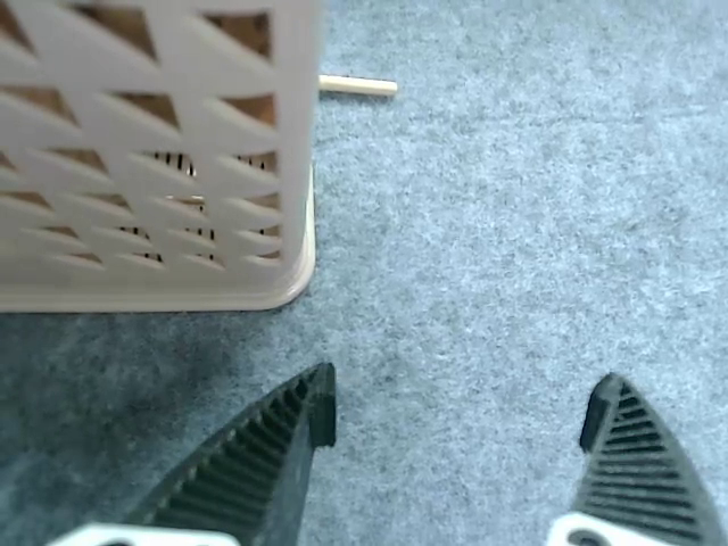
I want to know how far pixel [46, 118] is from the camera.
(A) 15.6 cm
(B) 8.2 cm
B

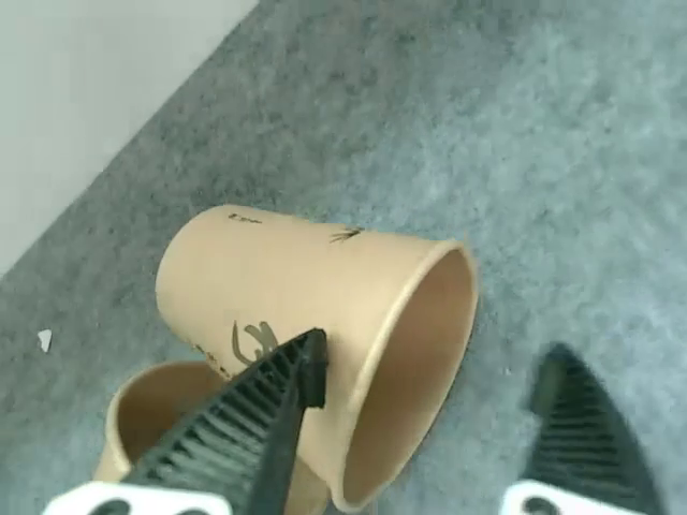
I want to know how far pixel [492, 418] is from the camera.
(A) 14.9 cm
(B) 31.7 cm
A

